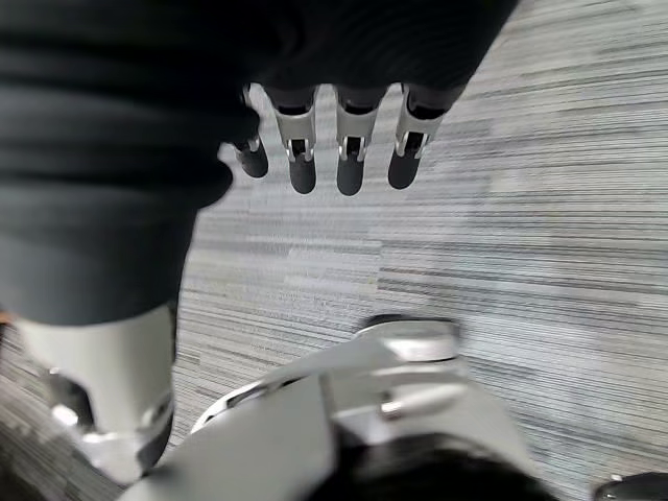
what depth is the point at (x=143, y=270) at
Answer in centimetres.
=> Somewhere near 6.7 cm.
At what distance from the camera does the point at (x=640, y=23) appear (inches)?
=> Close to 18.6 in.
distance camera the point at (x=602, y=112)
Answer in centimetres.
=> Roughly 47.8 cm.
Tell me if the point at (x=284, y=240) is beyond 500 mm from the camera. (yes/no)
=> yes
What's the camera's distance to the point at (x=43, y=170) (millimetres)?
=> I'd estimate 51 mm.
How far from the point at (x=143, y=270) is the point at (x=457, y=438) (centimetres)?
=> About 16.9 cm, straight-line.
